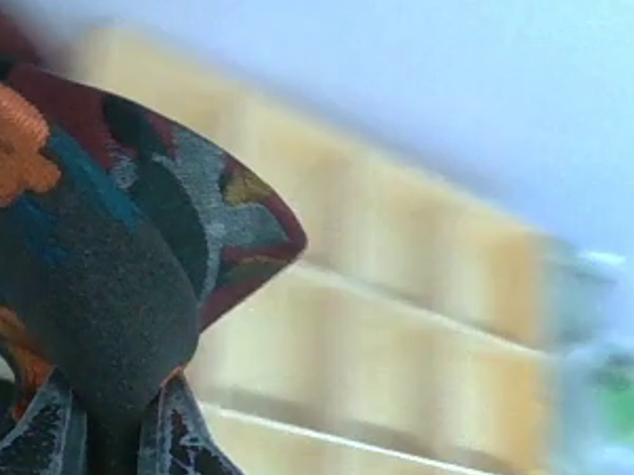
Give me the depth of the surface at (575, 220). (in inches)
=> 35.7 inches
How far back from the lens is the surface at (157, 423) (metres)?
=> 0.109 metres
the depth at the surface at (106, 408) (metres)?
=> 0.112 metres
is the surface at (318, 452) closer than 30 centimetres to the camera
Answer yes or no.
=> no
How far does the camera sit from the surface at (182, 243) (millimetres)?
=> 135 millimetres
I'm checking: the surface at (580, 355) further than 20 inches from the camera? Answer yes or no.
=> yes
